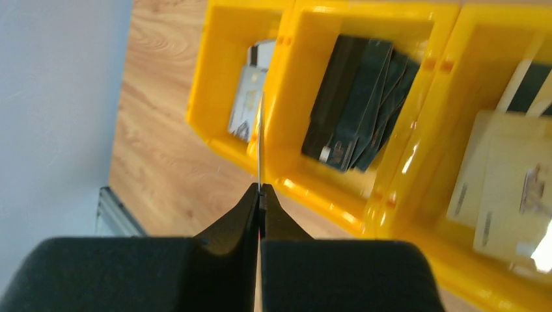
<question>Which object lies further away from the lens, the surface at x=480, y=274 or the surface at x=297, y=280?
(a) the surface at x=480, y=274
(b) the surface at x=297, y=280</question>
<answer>a</answer>
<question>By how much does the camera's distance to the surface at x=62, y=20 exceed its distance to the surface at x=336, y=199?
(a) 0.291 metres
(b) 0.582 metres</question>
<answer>a</answer>
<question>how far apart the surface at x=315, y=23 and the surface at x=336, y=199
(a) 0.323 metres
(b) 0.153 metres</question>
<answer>b</answer>
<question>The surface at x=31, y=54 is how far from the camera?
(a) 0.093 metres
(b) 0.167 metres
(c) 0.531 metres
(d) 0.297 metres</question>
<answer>c</answer>
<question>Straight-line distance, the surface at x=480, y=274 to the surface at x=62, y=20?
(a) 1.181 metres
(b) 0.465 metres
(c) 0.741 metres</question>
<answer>c</answer>
